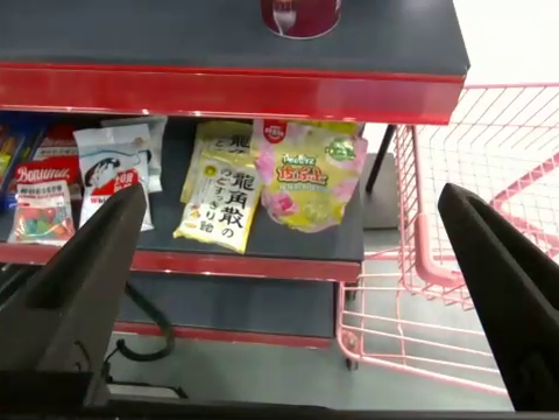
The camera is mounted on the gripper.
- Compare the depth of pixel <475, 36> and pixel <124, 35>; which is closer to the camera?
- Pixel <124, 35> is nearer the lens.
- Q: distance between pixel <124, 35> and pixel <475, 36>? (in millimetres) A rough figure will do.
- Best guess: 1910 mm.
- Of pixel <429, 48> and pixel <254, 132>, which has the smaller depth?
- Pixel <429, 48>.
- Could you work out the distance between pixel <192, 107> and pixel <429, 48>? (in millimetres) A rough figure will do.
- Somewhere around 194 mm.
